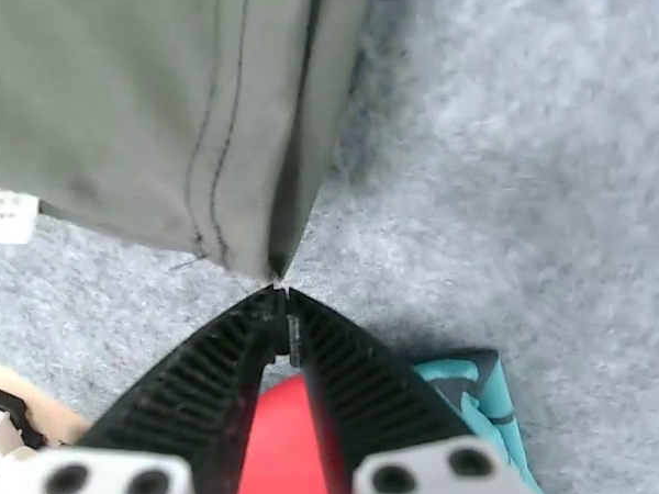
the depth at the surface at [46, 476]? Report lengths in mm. 72 millimetres
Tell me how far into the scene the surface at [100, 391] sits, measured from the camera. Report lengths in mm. 229 millimetres
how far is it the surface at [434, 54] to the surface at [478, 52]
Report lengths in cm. 1.1 centimetres
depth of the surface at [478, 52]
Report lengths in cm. 12.7 centimetres
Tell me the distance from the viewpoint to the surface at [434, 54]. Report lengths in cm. 12.9 centimetres
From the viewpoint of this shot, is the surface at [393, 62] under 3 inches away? no
